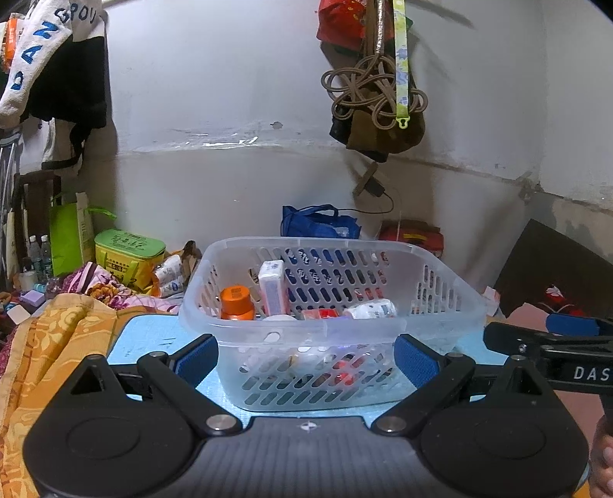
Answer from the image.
- farther from camera (the light blue mat located at (151, 334) vs point (347, 209)): point (347, 209)
- green-yellow box pixel: (128, 256)
- upright pink-white box visible: yes
- deeper of the orange-capped bottle and point (207, 479): the orange-capped bottle
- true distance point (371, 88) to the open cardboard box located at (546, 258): not in this picture
- distance from camera to point (161, 66): 0.78m
- point (223, 337) z-depth: 0.19m
